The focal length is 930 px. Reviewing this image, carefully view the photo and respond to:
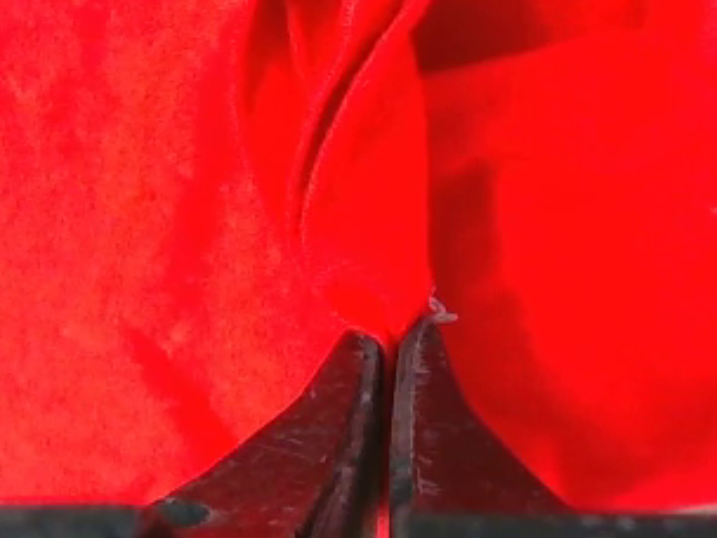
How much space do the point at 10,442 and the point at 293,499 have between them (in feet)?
0.596

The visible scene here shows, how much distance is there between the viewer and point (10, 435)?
9.48 inches

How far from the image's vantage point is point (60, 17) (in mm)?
204

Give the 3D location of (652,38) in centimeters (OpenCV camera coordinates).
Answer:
(5.2, -4.1, 15.8)

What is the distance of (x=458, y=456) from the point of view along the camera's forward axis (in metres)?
0.091

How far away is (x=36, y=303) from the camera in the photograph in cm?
22.7

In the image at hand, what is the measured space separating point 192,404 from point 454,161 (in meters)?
0.088

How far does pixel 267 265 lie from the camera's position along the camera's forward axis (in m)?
0.200

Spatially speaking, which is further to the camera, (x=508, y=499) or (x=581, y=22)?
(x=581, y=22)

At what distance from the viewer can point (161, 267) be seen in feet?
0.692

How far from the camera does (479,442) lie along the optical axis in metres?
0.095

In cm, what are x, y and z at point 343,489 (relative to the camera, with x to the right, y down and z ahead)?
(-0.1, 2.0, 8.6)

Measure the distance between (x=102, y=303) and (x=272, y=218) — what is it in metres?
0.054

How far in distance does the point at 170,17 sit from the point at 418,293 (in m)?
0.088

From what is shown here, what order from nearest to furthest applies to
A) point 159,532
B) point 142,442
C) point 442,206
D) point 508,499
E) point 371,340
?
point 159,532 < point 508,499 < point 371,340 < point 442,206 < point 142,442

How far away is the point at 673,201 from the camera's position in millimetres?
171

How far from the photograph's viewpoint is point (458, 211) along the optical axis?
178 millimetres

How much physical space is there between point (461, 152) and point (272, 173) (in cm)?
3.9

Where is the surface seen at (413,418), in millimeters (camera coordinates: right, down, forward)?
(6, 16, 102)

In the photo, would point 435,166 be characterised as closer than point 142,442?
Yes

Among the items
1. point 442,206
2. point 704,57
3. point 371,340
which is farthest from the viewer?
point 442,206

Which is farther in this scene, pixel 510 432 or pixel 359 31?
pixel 510 432
